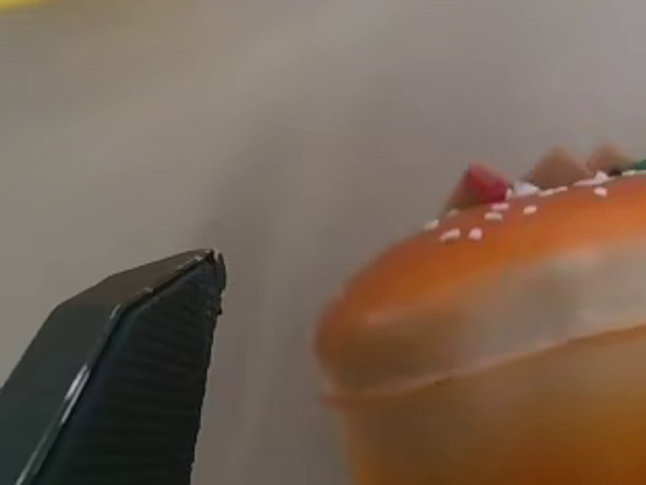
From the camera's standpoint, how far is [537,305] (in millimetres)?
87

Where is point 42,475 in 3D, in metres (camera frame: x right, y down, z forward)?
(-0.020, 0.017, 0.062)

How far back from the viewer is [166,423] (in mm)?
82

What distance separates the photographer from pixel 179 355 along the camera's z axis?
0.087 meters

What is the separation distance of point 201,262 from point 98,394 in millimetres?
28

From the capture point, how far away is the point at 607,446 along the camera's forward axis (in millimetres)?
89

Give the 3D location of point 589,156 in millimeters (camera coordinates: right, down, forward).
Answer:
(50, -16, 149)

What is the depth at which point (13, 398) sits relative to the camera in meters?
0.069

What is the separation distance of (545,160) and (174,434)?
8.6 cm

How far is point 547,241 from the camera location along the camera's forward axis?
0.290 ft

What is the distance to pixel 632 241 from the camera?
0.087 m

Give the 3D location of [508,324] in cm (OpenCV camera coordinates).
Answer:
(2.0, 0.9, 8.7)

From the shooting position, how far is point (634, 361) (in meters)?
0.087

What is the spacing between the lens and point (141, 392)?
0.252 ft
